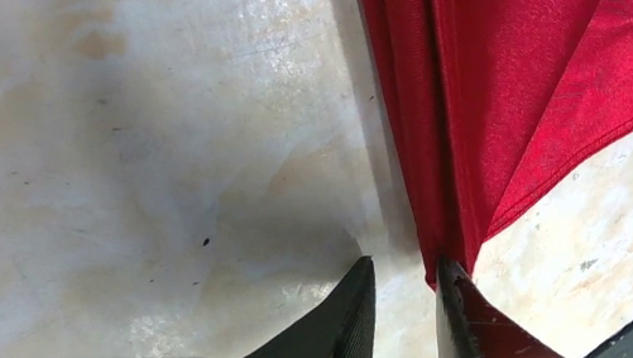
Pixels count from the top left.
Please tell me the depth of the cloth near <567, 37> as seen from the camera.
Approximately 5.7 inches.
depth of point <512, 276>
Approximately 7.7 inches.
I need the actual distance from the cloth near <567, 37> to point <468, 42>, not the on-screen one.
Approximately 1.4 inches.
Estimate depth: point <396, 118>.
Approximately 5.1 inches.
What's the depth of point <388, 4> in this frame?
Approximately 4.4 inches.
